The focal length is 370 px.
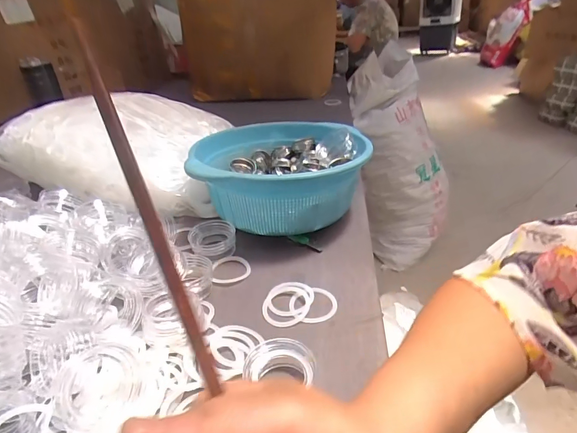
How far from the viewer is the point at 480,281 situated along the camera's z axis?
0.244m

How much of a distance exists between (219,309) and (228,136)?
0.347 metres

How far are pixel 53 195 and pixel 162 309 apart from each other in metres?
0.283

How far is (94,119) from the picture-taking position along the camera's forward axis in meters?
0.666

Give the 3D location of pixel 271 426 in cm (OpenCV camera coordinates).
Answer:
(-0.5, 6.6, 11.7)

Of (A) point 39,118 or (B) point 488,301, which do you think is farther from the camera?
(A) point 39,118

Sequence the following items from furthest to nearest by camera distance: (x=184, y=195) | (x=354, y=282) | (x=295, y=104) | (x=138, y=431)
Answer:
(x=295, y=104) > (x=184, y=195) > (x=354, y=282) > (x=138, y=431)

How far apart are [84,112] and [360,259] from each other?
56.3 cm

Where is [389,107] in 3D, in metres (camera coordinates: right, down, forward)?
(0.373, -0.404, 1.381)

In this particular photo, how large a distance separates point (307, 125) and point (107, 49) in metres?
1.012

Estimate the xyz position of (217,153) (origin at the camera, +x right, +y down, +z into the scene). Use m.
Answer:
(-0.129, -0.114, 0.675)

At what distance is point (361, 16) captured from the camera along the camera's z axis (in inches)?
86.70

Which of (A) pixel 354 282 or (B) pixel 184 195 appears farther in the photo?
(B) pixel 184 195

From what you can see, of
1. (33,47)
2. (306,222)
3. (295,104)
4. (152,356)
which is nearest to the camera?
(152,356)

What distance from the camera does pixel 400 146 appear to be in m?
1.391

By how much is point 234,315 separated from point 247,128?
1.281 ft

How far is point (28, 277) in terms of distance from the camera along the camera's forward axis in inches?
15.30

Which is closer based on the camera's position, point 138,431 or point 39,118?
point 138,431

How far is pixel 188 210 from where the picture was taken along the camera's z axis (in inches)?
25.25

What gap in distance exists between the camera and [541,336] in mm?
222

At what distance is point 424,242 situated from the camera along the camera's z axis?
1.596 m

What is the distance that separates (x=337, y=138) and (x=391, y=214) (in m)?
0.929

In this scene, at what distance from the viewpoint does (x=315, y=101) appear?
54.46 inches
